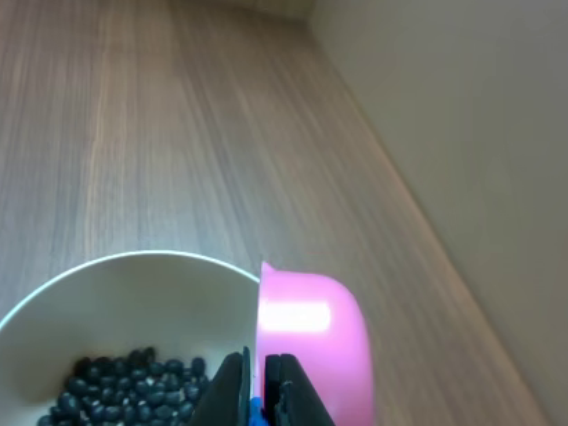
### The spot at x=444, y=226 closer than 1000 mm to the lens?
yes

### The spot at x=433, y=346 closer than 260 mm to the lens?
no

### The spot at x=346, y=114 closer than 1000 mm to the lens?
yes

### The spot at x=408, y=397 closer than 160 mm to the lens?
no

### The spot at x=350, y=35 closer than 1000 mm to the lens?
yes

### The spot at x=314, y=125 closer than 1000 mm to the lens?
yes

